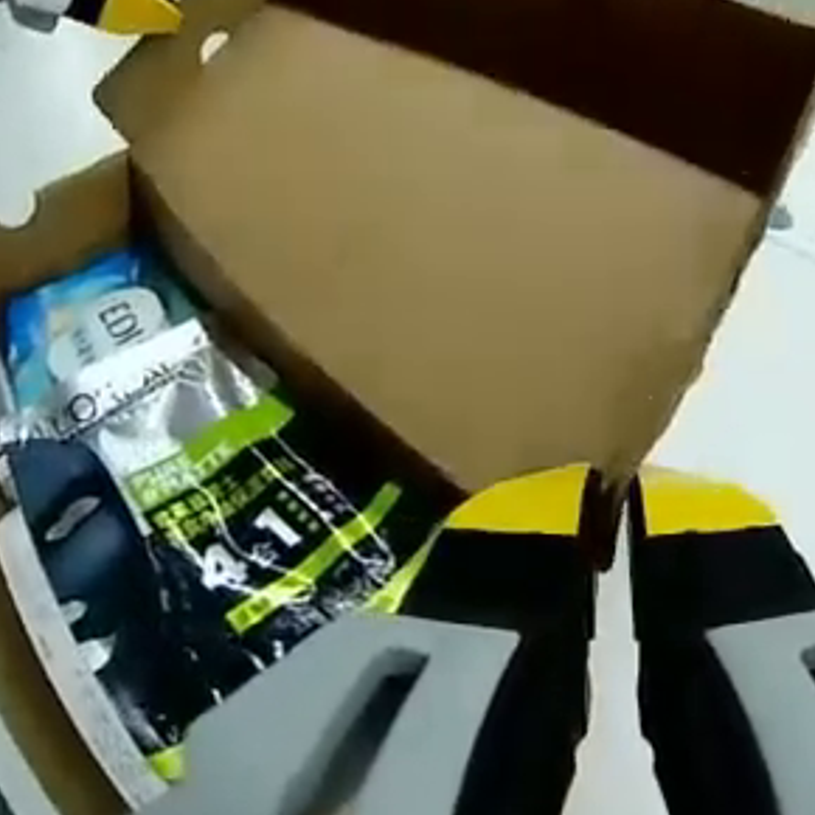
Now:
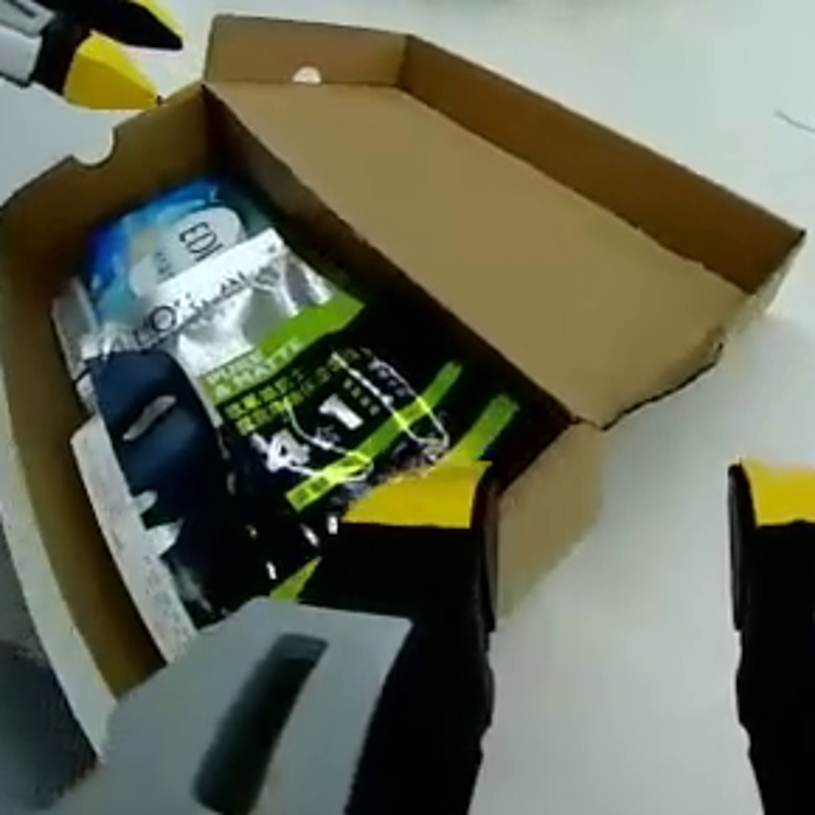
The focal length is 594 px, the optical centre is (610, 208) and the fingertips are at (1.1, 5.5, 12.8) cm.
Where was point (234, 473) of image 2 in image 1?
[168, 588]
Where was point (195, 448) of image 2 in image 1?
[123, 557]
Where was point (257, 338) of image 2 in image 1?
[183, 439]
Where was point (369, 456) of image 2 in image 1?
[311, 577]
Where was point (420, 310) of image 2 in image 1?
[352, 422]
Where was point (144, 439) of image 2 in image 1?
[68, 542]
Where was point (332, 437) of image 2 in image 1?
[270, 555]
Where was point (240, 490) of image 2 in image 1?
[175, 607]
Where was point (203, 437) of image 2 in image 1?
[131, 545]
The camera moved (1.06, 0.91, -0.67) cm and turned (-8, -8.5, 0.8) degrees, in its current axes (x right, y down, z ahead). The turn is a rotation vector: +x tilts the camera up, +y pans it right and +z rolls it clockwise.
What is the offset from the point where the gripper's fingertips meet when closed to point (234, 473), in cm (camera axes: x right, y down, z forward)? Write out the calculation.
Same point in image 1: (168, 588)
Lens distortion: too large to triangulate
Depth by eye ~ 13.7 cm
Right of the camera ~ -11.1 cm
Down from the camera ~ 7.9 cm
From the fingertips = (right, down, depth) - fingertips = (-11.1, 7.9, 13.7) - (1.1, 5.5, 12.8) = (-12.2, 2.4, 0.9) cm
Is that point where the fingertips would close? no
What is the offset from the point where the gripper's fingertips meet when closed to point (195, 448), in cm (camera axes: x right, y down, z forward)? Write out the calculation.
Same point in image 1: (123, 557)
Lens distortion: too large to triangulate
Depth by eye ~ 14.1 cm
Right of the camera ~ -13.0 cm
Down from the camera ~ 7.5 cm
From the fingertips = (right, down, depth) - fingertips = (-13.0, 7.5, 14.1) - (1.1, 5.5, 12.8) = (-14.1, 2.0, 1.3) cm
Is that point where the fingertips would close? no
